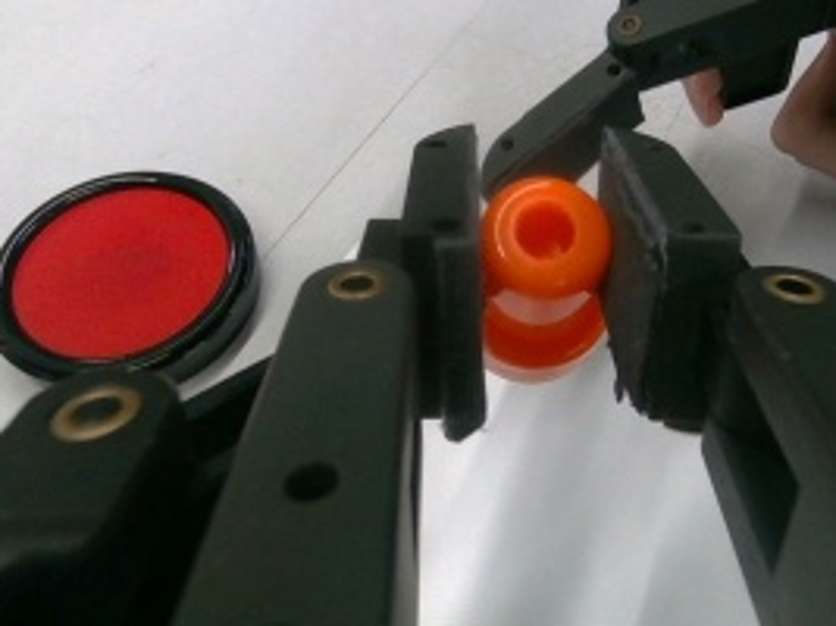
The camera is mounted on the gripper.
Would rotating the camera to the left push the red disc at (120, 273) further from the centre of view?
No
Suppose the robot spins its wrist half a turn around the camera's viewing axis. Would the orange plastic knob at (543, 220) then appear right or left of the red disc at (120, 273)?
Left
